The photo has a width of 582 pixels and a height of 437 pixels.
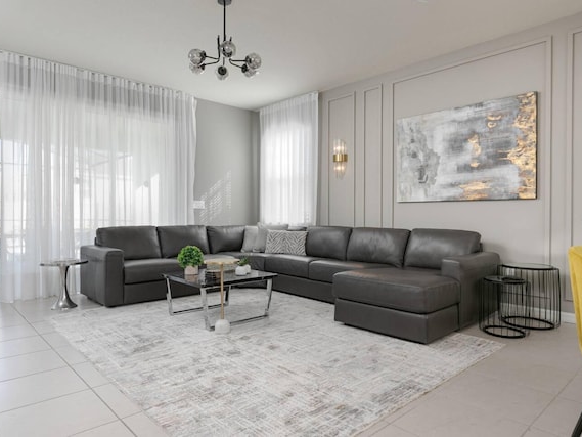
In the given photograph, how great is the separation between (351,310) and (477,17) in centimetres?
301

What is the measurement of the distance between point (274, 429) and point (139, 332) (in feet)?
6.55

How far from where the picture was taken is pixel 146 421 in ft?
6.52

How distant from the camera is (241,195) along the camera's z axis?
714 cm

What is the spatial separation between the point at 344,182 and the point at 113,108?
11.1 ft

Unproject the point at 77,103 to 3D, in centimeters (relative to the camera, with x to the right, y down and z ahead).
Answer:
(-278, -149, 515)

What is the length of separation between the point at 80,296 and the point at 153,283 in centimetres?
115

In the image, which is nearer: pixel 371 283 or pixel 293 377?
pixel 293 377

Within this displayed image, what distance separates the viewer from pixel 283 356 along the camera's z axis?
9.33 ft

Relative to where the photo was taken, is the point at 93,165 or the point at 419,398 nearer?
the point at 419,398

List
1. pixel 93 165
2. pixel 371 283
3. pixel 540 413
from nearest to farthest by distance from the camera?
pixel 540 413
pixel 371 283
pixel 93 165

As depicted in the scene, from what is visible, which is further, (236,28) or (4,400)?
(236,28)

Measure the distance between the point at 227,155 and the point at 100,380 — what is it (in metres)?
4.93

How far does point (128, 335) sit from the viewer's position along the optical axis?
133 inches

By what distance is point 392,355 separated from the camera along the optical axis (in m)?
2.86

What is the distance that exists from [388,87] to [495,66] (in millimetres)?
1350

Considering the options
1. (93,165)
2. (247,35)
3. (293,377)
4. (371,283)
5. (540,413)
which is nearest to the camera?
(540,413)

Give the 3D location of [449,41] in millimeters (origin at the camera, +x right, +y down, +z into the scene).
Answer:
(1721, -1920, 4229)

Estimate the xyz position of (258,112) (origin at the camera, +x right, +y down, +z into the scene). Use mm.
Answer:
(-602, -1963, 7244)

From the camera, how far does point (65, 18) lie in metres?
3.82

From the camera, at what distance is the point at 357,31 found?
4018 mm

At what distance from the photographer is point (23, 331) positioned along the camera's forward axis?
3.51 metres

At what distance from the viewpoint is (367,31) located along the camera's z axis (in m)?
4.01
